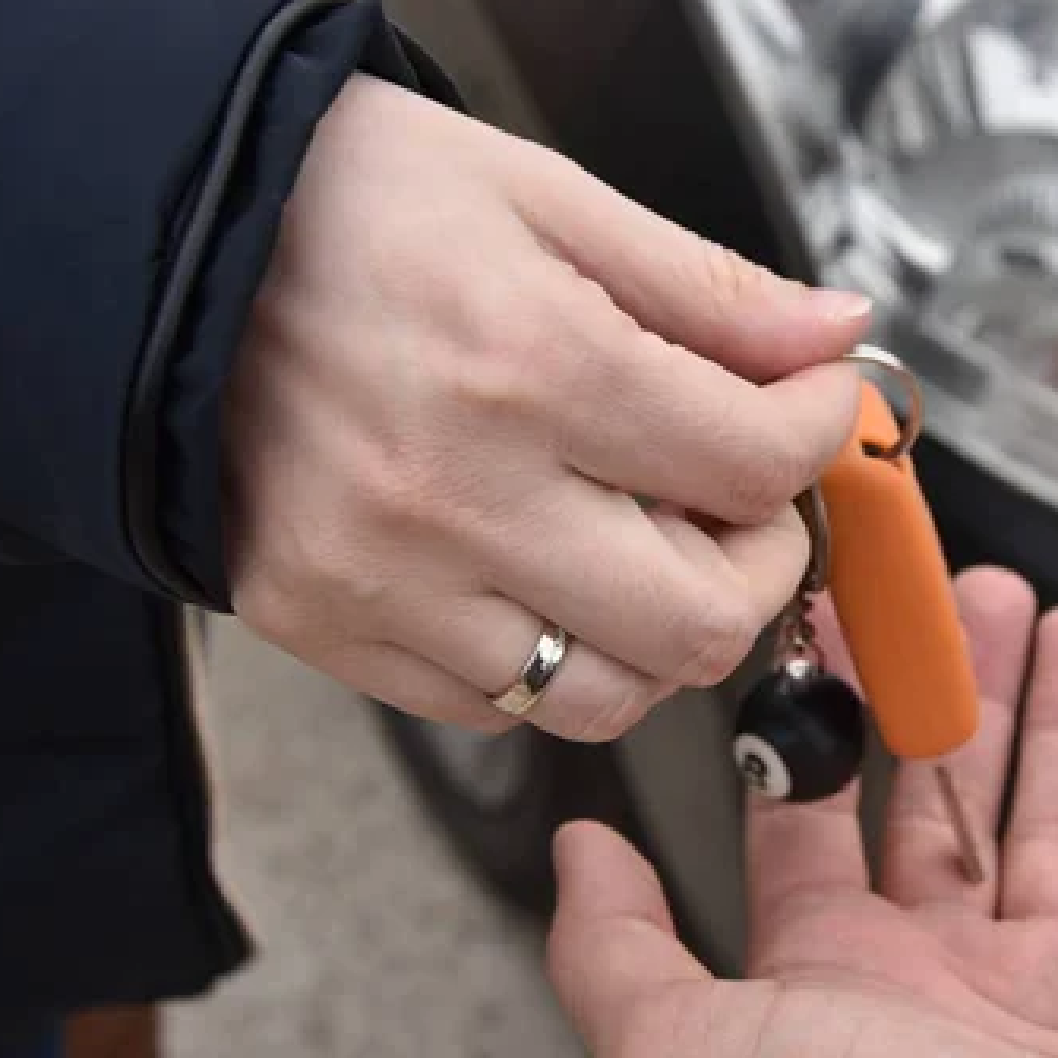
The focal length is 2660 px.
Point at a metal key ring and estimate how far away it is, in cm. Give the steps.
Location: (911, 399)
Edges: (879, 348), (911, 450)
Apparent span = sqrt((911 - 879)**2 + (450 - 348)**2) = 107 px
True span ~ 2.2 cm
Depth = focal length * true span / apparent span = 2660 * 2.2 / 107 = 54.7 cm
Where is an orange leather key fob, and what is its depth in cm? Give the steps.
Location: (898, 595)
Edges: (863, 386), (933, 756)
Apparent span = sqrt((933 - 863)**2 + (756 - 386)**2) = 377 px
True span ~ 8.2 cm
Depth = focal length * true span / apparent span = 2660 * 8.2 / 377 = 57.9 cm
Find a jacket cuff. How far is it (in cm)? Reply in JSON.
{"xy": [238, 273], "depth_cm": 43.9}
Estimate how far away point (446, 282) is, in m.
0.453
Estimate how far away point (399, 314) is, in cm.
45.2
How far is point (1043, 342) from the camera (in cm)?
63.0
